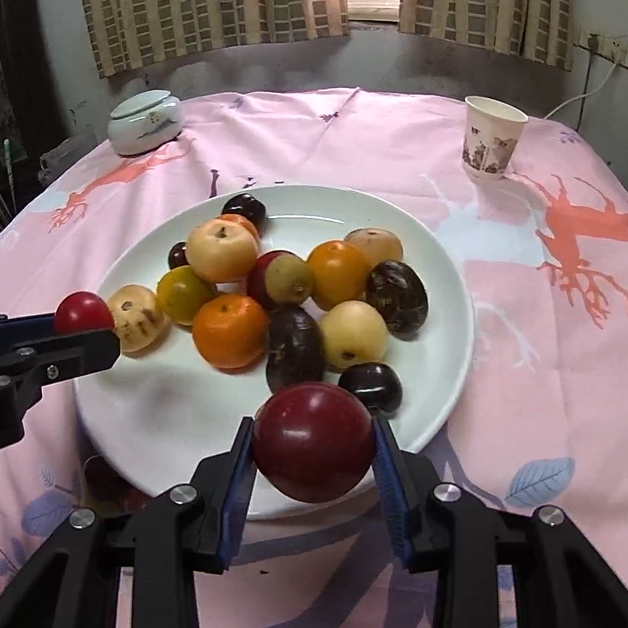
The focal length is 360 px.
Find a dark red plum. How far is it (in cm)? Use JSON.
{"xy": [313, 442], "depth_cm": 10.2}
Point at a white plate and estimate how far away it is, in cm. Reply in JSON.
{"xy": [443, 283], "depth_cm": 21.3}
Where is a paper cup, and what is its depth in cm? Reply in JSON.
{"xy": [492, 139], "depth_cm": 29.4}
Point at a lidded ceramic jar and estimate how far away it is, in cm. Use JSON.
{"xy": [144, 122], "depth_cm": 43.1}
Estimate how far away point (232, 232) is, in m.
0.205
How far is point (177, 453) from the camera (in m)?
0.178
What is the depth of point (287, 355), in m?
0.172
